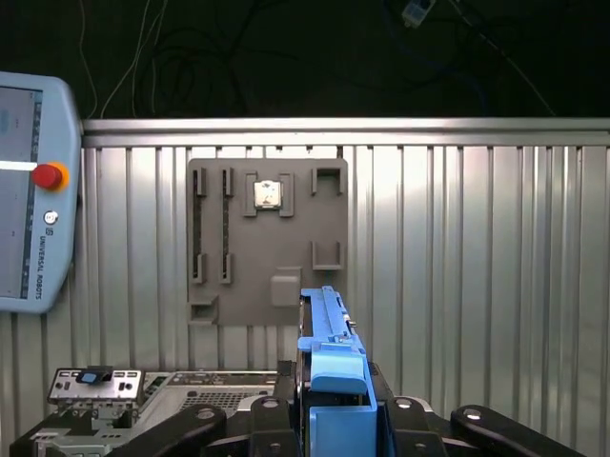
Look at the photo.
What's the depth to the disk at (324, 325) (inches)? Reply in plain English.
6.6 inches, roughly.
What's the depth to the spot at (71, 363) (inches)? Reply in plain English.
19.9 inches, roughly.
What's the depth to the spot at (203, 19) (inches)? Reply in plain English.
51.9 inches, roughly.
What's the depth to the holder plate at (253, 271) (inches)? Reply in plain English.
19.3 inches, roughly.
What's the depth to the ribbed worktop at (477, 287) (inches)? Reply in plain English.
19.8 inches, roughly.
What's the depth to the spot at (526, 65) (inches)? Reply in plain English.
52.4 inches, roughly.
